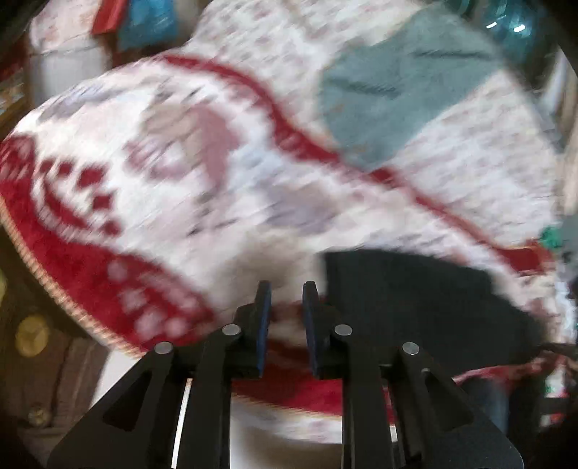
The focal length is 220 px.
Q1. So how far away from us is point <136, 157> in this picture? Roughly is fine. Don't use digits.
A1. one hundred sixty-nine millimetres

Q2. Next: point <310, 173> or point <291, 91>, which is closer to the camera?
A2. point <310, 173>

Q3. Tell me if point <435, 85> is farther away than point <179, 131>.
A3. yep

Q4. Kindly provide the distance between point <136, 157> and point <179, 131>. Roughly is fine. Don't use digits.
A4. sixty-seven millimetres

Q5. Estimate how far from the lens point <152, 78> is. Roughly is fine. Don't use digits.
A5. two hundred thirty-five millimetres

Q6. please estimate depth for point <199, 73>
Roughly is fine. Don't use digits.
A6. three hundred millimetres

Q7. I'd like to know the distance between point <435, 85> and point <291, 91>. Roughly is fine. Don't use digits.
A7. three hundred ninety-eight millimetres

Q8. How far are point <199, 73> and point <310, 173> from each other? Roughly is fine. Don't use digits.
A8. two hundred seventy-nine millimetres

